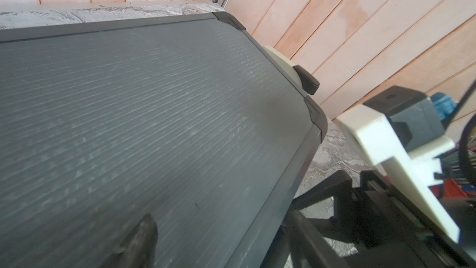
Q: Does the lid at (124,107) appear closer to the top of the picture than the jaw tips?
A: yes
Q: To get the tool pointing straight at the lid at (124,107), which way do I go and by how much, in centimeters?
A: 6.4 left / 2.5 up
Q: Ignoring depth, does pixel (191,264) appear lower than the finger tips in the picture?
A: yes
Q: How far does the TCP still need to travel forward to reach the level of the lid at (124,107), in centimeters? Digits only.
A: 5.7
